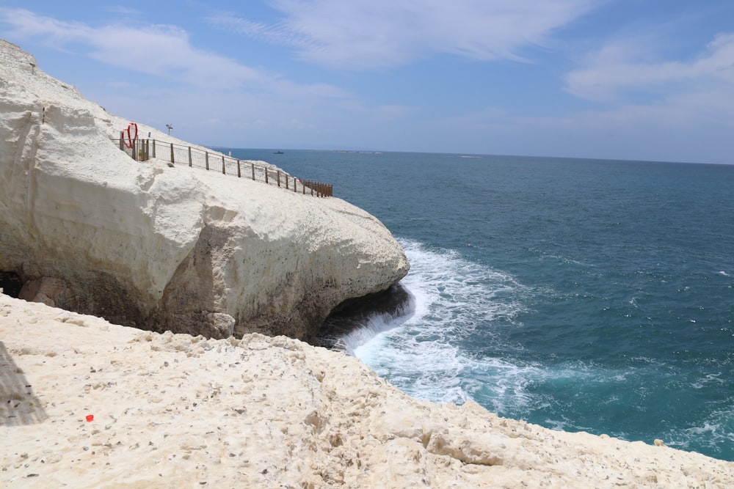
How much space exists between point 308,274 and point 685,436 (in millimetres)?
13883

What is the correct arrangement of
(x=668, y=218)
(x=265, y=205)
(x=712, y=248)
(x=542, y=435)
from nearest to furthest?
(x=542, y=435)
(x=265, y=205)
(x=712, y=248)
(x=668, y=218)

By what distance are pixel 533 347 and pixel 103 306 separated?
1671cm

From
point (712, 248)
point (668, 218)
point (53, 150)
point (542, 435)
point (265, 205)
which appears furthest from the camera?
point (668, 218)

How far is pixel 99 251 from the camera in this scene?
1488 cm

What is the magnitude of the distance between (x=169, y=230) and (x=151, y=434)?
9018 millimetres

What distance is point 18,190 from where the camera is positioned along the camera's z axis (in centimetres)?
1409

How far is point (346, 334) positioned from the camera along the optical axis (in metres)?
21.5

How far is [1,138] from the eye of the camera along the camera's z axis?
13.8 meters

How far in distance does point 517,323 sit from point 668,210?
49.7 metres

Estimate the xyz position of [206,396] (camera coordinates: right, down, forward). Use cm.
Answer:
(-273, 260, 859)

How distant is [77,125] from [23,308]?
6.29 metres

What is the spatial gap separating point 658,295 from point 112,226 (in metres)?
27.1

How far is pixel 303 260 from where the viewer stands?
1978 centimetres

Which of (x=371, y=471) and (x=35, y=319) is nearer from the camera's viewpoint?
(x=371, y=471)

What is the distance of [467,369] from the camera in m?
19.6

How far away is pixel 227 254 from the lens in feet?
53.1

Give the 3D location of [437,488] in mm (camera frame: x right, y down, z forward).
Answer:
(1062, 3703, 7652)

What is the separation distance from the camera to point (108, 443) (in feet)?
23.3

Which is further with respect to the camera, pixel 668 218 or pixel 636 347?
pixel 668 218

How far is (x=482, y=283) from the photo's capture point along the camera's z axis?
29844 millimetres

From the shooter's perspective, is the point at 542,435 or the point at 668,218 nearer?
the point at 542,435

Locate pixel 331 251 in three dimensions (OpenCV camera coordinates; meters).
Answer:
(-1.49, 0.28, 21.09)
